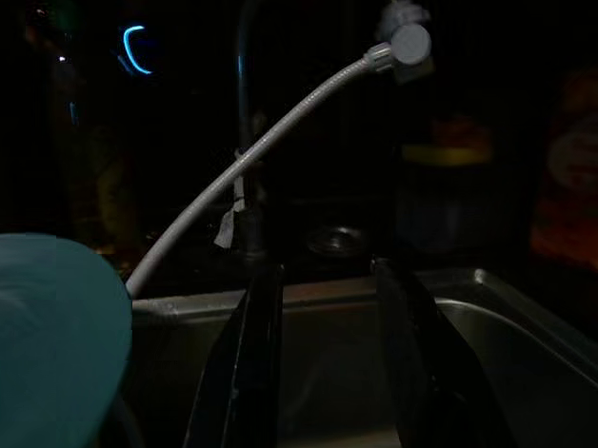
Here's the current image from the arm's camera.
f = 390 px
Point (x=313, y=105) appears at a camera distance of 0.31 m.
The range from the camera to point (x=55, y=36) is 0.35 m.
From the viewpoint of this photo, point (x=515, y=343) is 0.35 m away.
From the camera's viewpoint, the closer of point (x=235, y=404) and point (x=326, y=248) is point (x=235, y=404).
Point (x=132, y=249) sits 0.44 m from the camera.
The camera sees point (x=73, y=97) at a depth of 0.36 m.
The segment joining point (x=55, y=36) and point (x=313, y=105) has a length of 0.25 m.
